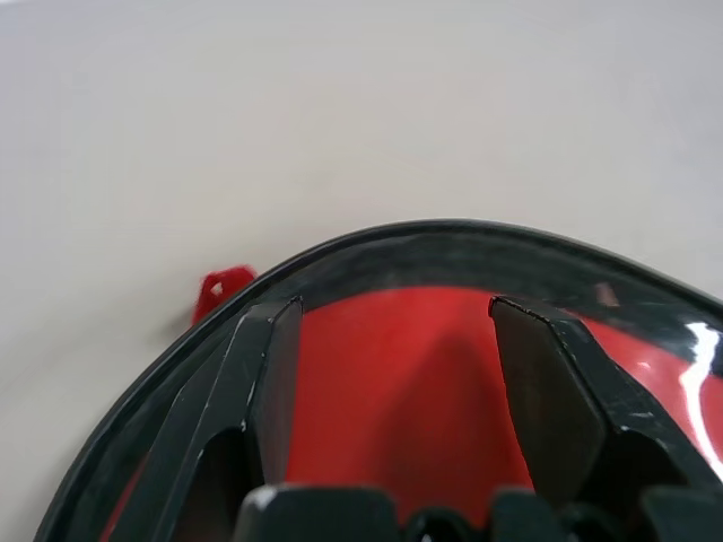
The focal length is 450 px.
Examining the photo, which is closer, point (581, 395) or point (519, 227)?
point (581, 395)

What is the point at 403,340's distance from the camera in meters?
0.115

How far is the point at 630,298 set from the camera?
128 millimetres

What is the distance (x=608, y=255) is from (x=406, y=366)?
2.95 inches

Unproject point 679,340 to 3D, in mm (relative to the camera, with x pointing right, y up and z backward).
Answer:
(88, -18, -122)

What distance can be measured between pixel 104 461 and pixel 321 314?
59 millimetres

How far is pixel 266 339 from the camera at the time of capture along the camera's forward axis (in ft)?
0.237

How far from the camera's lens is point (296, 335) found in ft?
0.325

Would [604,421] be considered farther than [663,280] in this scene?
No

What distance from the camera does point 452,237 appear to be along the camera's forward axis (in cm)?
13.4

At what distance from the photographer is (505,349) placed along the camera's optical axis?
9.9 centimetres

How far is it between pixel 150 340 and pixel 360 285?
0.204 ft

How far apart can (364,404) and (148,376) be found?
5.1 cm

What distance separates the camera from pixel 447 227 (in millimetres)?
136

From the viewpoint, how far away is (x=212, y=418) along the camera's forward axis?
0.061m

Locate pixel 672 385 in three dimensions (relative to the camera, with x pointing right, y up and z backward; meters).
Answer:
(0.081, -0.029, -0.115)

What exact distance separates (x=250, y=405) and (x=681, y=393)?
4.44 inches

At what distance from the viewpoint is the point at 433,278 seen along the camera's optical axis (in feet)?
0.417

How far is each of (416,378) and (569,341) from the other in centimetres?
4.2

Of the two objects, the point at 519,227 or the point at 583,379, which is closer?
the point at 583,379

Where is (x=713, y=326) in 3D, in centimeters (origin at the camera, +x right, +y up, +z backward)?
(9.8, -1.5, -12.3)
